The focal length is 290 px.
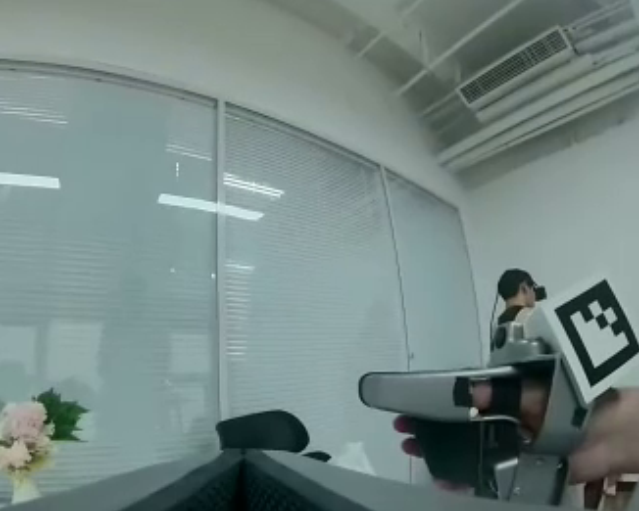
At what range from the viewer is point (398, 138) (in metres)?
2.269

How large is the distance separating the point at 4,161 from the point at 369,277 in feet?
5.224

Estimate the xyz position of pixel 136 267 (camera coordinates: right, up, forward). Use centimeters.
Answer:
(-57.1, -2.2, 81.6)

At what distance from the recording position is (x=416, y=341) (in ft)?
5.415

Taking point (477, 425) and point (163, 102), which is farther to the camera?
point (163, 102)

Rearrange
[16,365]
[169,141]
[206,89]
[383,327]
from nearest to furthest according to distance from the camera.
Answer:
[16,365], [169,141], [206,89], [383,327]

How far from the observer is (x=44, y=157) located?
2.318 ft

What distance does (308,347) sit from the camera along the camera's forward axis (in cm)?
115.2

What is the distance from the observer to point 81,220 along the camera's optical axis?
29.15 inches

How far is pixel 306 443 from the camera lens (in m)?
0.882

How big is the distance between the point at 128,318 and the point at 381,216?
56.26 inches

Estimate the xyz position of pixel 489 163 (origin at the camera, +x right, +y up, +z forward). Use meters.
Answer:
(1.596, 0.880, 2.725)

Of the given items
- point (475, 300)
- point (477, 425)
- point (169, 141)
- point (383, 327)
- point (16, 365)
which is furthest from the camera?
point (475, 300)

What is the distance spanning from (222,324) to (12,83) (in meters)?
1.235

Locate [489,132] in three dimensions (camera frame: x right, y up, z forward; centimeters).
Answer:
(135.2, 98.6, 226.4)

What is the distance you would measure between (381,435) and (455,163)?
230.2 centimetres

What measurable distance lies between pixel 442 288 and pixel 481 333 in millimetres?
695

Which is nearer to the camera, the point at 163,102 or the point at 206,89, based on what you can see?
the point at 163,102

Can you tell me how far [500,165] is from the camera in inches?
103.84

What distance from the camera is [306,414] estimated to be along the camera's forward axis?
1.050 m

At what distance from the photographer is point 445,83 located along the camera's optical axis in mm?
2490

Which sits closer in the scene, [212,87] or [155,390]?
[155,390]

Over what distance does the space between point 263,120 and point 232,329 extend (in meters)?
1.019
